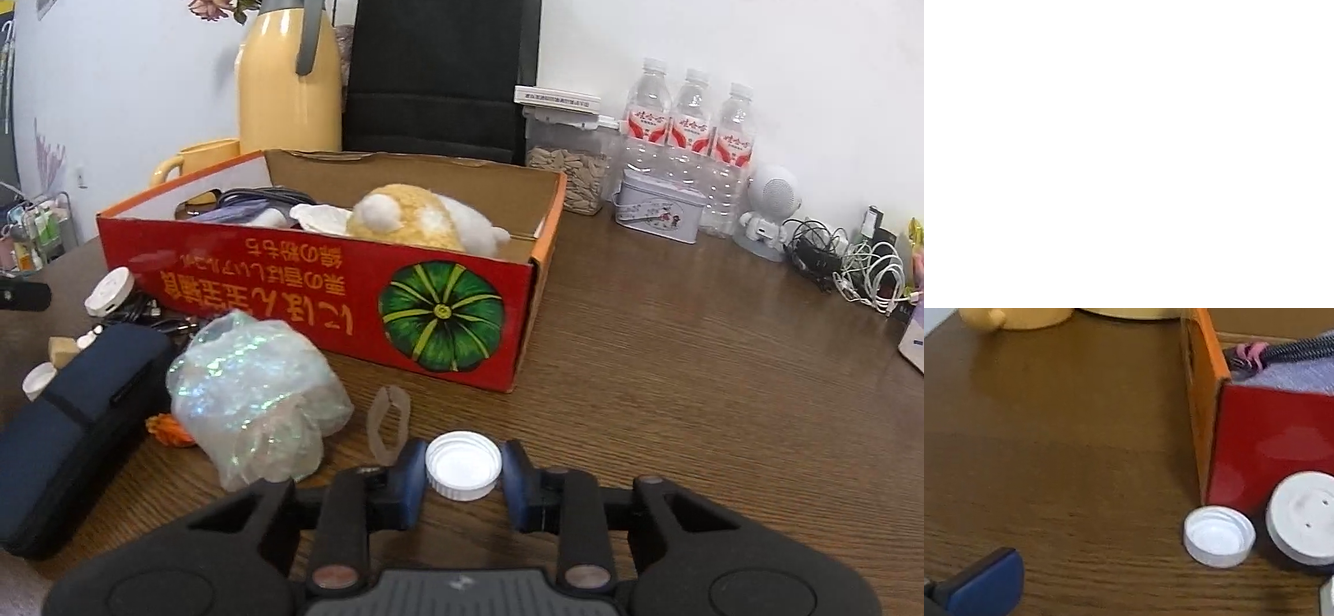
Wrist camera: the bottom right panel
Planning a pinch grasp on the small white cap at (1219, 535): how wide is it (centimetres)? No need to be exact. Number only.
3

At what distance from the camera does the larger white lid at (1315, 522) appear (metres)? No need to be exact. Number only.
0.20

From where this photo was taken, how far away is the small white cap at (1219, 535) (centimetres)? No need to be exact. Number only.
21

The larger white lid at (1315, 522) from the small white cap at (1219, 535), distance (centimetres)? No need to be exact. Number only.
4

